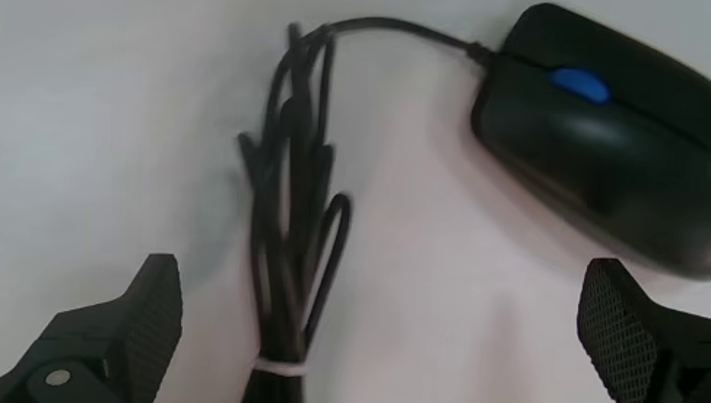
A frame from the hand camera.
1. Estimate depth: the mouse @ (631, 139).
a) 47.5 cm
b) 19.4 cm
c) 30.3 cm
b
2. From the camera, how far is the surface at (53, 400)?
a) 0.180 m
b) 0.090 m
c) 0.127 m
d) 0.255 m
b
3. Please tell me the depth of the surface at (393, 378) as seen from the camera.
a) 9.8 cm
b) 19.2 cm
b
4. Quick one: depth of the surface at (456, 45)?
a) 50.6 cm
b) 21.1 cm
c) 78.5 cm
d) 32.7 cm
b
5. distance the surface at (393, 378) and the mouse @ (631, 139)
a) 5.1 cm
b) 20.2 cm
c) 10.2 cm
c
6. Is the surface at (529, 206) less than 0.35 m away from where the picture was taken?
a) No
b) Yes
b
